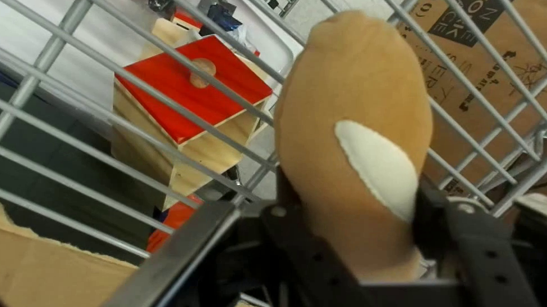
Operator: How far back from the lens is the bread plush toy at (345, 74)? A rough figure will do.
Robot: 13 cm, roughly.
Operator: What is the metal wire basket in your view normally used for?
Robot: It is normally used for holding or storing items.
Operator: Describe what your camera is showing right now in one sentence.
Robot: A soft tan object with a white patch is held by the dark gripper in front of a metal wire grid, with a wooden box with a red top and some cardboard beyond it.
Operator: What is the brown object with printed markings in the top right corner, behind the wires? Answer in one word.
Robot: Cardboard
